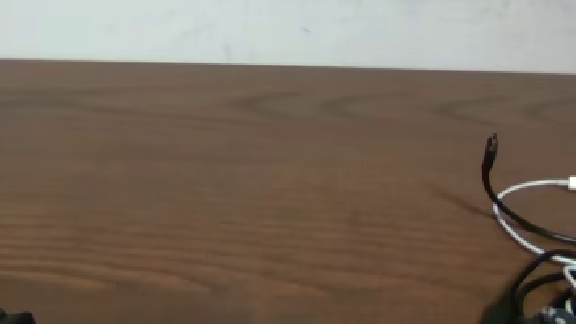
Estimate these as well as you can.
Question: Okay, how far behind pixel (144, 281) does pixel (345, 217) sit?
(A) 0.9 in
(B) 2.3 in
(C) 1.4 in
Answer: B

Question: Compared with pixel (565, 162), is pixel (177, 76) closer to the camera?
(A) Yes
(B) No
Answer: B

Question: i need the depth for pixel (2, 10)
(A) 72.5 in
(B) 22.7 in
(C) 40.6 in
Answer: B

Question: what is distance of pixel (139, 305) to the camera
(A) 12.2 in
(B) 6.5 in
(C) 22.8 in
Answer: A

